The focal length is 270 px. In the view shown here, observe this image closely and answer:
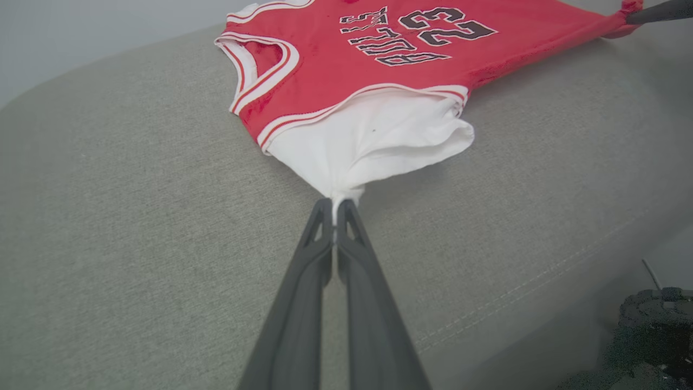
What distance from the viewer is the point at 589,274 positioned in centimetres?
18.0

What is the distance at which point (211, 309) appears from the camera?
16.9cm

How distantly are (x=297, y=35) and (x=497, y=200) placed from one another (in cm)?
28.8

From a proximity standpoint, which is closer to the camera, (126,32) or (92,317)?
(92,317)

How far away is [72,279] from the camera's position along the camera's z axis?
179 millimetres

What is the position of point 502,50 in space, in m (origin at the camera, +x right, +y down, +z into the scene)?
(0.164, -0.140, 0.272)

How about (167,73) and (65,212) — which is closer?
(65,212)

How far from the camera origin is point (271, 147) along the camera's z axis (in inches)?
7.19

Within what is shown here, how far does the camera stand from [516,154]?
0.223 metres

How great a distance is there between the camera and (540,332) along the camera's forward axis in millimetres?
168

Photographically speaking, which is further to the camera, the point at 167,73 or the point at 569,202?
the point at 167,73

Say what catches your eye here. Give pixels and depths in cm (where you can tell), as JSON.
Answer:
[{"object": "shirt", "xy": [347, 70], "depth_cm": 27.1}, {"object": "white sleeve", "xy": [374, 141]}]

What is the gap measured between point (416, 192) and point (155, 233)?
0.648ft

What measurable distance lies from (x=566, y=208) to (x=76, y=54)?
0.816 metres

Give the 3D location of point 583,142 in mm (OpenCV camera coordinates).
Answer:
(213, -37, 230)

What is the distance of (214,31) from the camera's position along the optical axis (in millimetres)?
384

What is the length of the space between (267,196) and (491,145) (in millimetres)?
191

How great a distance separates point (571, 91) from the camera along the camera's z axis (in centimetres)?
25.8
